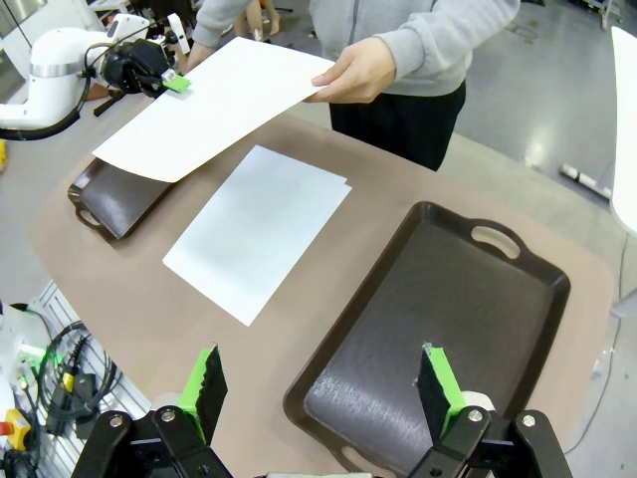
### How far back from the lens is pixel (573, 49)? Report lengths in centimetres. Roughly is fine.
approximately 217 centimetres

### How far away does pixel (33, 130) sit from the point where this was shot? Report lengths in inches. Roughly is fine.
approximately 17 inches

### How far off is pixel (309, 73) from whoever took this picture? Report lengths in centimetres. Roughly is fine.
approximately 45 centimetres

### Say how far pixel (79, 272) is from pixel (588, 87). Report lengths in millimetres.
approximately 3064 millimetres

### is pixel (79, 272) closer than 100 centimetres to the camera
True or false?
true

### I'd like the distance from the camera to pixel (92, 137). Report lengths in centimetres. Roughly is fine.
approximately 237 centimetres

